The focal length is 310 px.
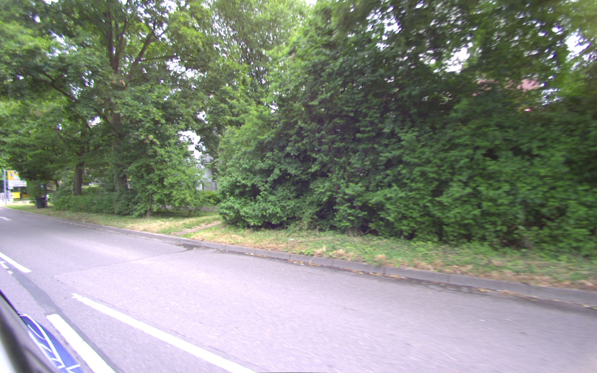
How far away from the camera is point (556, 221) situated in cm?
555

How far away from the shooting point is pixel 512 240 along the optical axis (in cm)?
572

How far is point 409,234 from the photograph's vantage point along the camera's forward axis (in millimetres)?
6702

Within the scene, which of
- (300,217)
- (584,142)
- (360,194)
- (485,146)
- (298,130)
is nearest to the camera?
(584,142)

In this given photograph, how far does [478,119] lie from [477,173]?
3.14ft

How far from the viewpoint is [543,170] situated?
491 centimetres

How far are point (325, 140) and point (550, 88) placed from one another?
4.22 m

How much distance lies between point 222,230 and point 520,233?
769 centimetres

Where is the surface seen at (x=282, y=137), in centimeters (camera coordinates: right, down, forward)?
(-31, -127, 838)

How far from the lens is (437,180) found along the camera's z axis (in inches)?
236

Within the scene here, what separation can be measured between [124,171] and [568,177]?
16.2 meters

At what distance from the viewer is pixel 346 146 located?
23.6 ft

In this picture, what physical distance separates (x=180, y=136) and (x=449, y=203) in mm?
10480

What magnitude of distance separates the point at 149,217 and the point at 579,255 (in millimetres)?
13785

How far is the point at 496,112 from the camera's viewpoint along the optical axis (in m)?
5.44

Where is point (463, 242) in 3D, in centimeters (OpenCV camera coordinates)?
(347, 114, 636)

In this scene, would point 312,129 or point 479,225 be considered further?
point 312,129

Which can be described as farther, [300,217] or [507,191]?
[300,217]

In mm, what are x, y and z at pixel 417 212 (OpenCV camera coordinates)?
(2482, 530, 6221)

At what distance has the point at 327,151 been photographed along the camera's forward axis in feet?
25.7

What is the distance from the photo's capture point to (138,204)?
13.4 m

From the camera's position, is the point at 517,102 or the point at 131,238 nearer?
the point at 517,102

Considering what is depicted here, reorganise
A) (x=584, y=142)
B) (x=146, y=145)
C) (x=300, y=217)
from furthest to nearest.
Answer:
(x=146, y=145)
(x=300, y=217)
(x=584, y=142)
